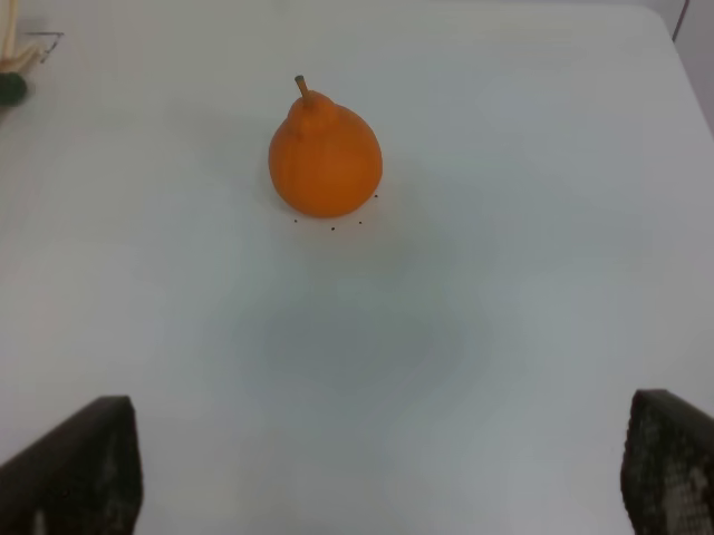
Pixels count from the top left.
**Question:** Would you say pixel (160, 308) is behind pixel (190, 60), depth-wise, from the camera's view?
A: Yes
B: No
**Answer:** B

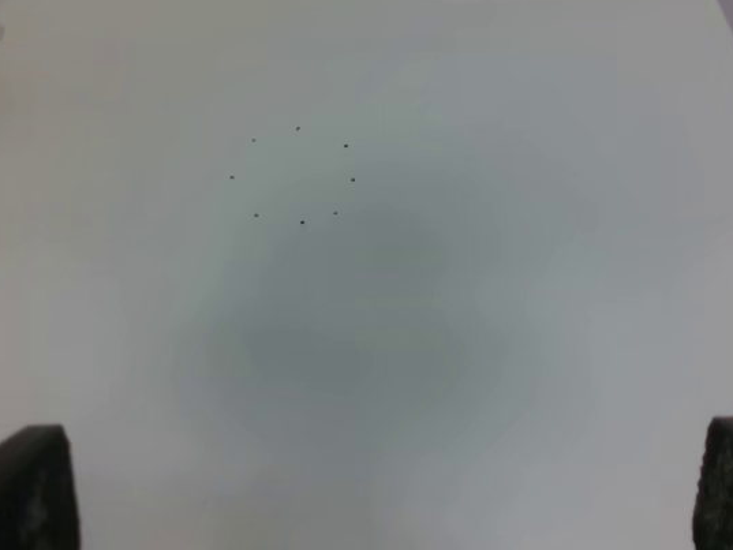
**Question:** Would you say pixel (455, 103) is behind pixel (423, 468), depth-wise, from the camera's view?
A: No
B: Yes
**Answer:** B

